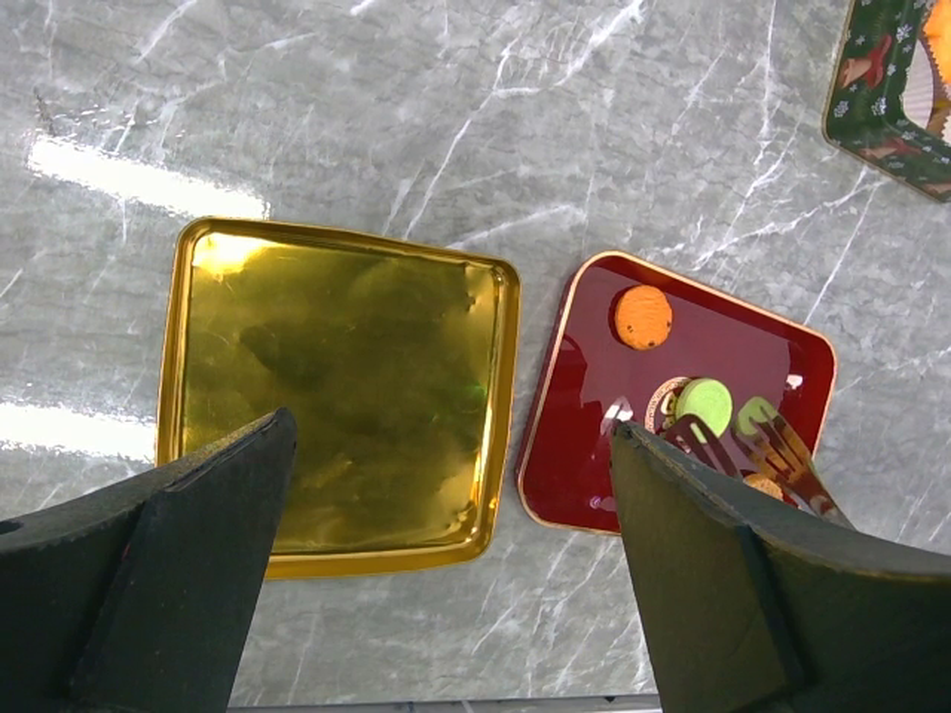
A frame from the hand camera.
Input: Looking through the wrist camera, on which side of the gripper would you find the plain round orange cookie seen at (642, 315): right or left?
Output: right
Input: Is the left half of the image free of the plain round orange cookie?
Output: yes
